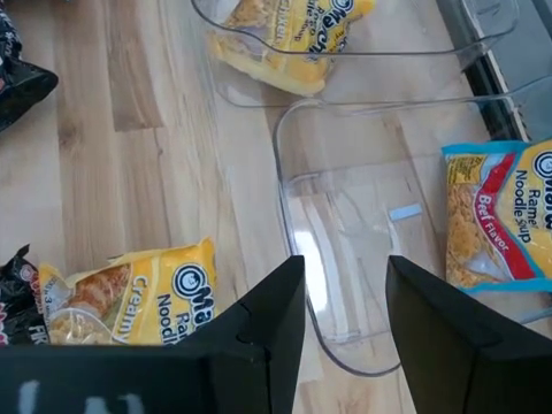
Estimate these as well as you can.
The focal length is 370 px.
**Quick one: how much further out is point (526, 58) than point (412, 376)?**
0.292 meters

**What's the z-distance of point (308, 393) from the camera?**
0.281 meters

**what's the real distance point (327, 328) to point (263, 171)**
0.145 meters

